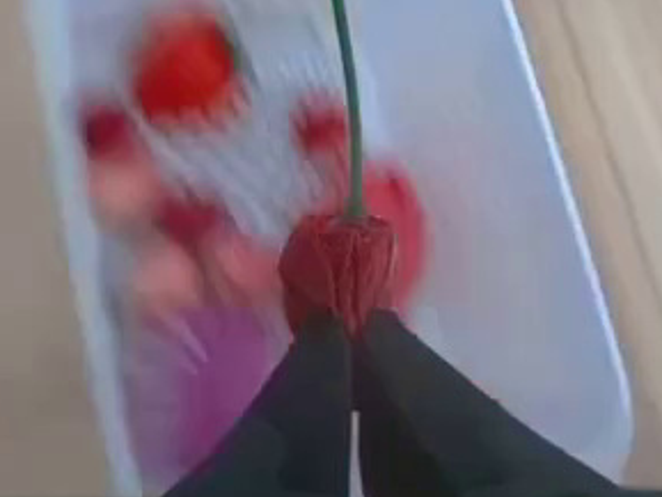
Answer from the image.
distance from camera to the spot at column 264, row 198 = 287 millimetres
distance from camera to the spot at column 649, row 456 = 326 millimetres
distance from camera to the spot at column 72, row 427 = 250 millimetres
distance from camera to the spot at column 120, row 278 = 262 millimetres
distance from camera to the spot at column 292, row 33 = 308 millimetres
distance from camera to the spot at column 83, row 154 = 267 millimetres
